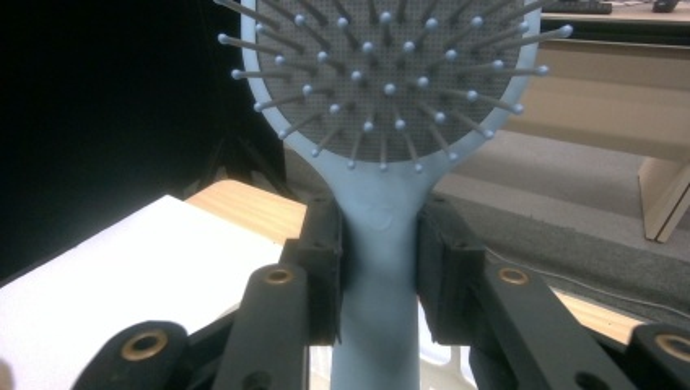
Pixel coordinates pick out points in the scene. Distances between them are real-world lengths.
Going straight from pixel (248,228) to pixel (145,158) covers 873 millimetres.
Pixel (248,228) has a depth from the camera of 456 millimetres.
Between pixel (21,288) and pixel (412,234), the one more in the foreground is pixel (412,234).
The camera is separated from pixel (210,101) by 1298 millimetres.
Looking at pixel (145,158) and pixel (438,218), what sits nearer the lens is pixel (438,218).
